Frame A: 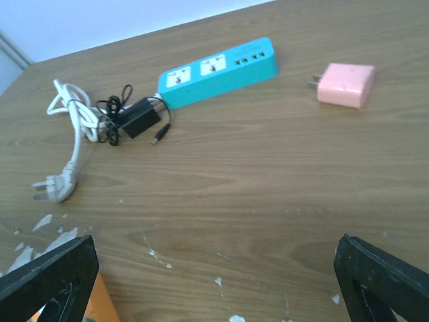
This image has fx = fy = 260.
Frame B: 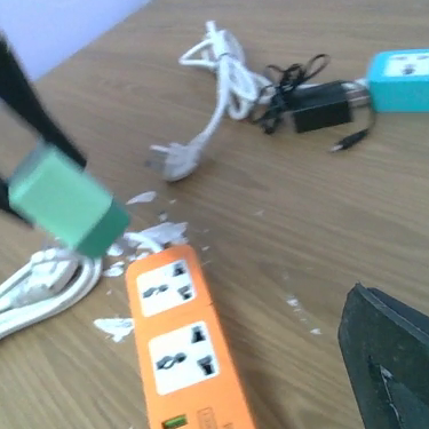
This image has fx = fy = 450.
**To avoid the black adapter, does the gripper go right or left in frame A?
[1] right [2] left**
1

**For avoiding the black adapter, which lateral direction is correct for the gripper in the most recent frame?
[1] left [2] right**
1

